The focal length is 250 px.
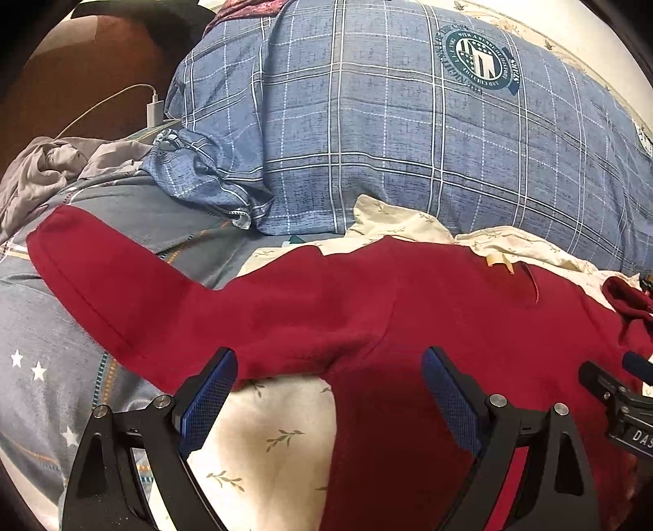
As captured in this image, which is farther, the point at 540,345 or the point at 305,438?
the point at 540,345

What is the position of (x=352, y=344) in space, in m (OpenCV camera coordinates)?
(0.017, 0.047, 0.172)

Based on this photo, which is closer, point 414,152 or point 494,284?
point 494,284

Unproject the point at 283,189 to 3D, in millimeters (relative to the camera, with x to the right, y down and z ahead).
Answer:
(-67, -130, 361)

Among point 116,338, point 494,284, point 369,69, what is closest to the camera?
point 116,338

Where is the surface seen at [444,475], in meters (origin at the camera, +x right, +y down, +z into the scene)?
(0.069, 0.118, 0.104)

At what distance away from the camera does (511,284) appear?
235 mm

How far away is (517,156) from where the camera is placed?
0.908 feet

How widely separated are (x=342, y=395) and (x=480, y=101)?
1.370 ft

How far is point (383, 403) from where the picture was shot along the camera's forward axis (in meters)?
0.145

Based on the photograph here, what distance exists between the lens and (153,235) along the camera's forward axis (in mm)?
237

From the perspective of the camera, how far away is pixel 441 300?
21.7cm

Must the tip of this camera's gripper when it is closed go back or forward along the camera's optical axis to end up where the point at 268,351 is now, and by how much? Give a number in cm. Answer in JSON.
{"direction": "forward", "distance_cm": 3.3}

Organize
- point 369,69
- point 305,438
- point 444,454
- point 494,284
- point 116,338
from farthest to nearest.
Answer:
point 369,69 → point 494,284 → point 116,338 → point 305,438 → point 444,454

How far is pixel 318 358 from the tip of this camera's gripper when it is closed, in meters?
0.041

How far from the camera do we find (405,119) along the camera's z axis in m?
0.295

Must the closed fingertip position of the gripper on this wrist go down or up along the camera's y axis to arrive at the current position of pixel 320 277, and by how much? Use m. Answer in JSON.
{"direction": "up", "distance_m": 0.034}

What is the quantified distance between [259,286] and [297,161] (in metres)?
0.215

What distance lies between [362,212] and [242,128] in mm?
221

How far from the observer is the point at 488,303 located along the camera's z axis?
21.5cm

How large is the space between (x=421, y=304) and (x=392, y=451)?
0.126 metres

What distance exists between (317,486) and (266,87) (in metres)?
0.469

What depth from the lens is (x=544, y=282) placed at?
0.789 feet

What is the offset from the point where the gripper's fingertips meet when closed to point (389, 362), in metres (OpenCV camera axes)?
(0.041, 0.023, 0.032)

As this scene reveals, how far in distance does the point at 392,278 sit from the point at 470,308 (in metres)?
0.083

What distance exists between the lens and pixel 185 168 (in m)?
0.284

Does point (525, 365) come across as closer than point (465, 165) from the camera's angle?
Yes
